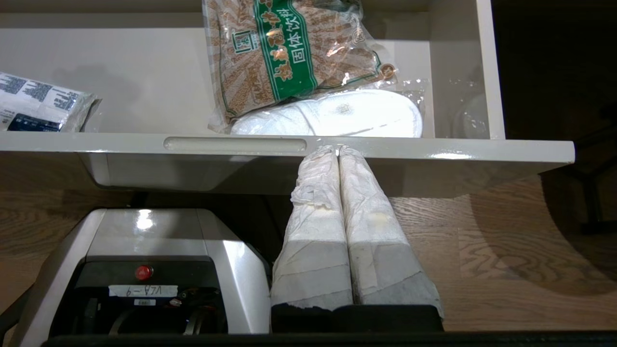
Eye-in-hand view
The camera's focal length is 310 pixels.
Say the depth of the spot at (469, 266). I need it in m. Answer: Roughly 0.723 m.
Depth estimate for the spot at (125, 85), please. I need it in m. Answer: Roughly 0.447 m.
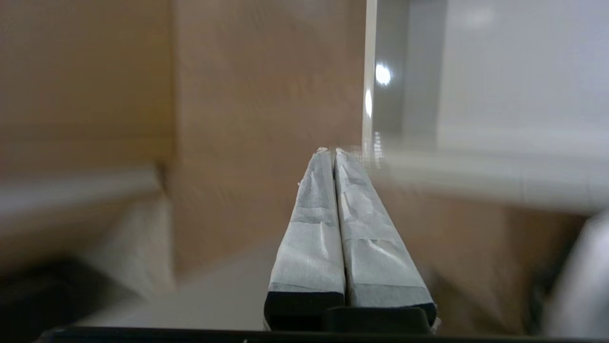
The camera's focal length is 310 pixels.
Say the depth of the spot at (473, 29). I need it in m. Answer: Roughly 0.481 m.
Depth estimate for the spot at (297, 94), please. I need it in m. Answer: Roughly 0.978 m.
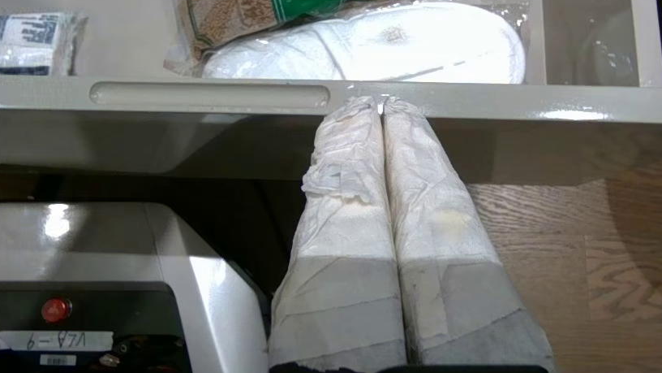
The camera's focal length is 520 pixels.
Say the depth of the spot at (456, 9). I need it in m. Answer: Roughly 0.372 m.
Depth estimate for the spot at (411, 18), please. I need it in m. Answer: Roughly 0.372 m.
